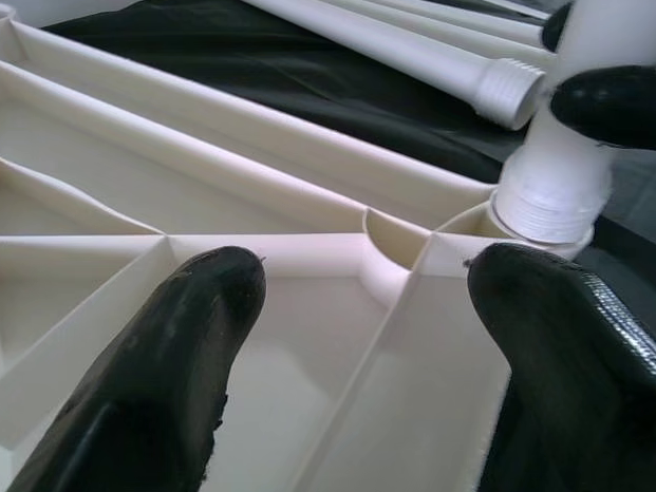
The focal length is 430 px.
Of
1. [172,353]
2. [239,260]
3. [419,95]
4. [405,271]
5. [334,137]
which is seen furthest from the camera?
[419,95]

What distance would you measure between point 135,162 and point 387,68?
0.280 metres

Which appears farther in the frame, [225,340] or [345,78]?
[345,78]

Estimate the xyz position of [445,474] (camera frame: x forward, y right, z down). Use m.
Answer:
(0.167, 0.046, 0.090)

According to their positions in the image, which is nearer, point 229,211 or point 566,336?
point 566,336

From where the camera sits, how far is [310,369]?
0.195m

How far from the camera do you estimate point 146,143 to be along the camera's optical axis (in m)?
0.322

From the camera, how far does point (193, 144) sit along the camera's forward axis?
300 millimetres

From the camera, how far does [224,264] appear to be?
8.5 cm

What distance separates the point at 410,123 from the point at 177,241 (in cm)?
24.4

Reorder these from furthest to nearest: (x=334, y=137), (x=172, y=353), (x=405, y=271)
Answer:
(x=334, y=137) > (x=405, y=271) > (x=172, y=353)

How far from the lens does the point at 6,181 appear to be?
0.988ft

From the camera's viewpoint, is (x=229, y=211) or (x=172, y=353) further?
(x=229, y=211)

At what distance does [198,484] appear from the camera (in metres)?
0.069

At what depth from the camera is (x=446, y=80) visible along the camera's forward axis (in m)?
0.416

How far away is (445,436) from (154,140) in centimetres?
27.4

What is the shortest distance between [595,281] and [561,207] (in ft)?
0.533

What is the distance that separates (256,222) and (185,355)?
21.6 cm

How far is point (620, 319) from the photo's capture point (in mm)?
62

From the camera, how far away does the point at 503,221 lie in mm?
230

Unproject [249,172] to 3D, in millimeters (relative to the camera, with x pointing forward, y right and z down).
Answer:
(281, -51, -48)

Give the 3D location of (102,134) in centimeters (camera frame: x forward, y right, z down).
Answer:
(34.6, -18.1, -9.0)

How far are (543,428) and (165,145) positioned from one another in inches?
11.94
